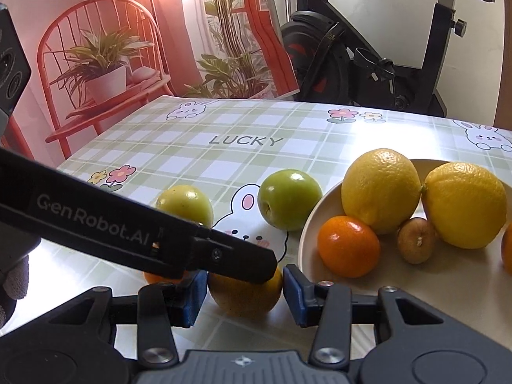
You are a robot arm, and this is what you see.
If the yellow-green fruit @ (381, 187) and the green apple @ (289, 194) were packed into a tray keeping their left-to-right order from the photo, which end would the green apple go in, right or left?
left

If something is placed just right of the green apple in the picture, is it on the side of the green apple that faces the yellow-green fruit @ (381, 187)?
yes

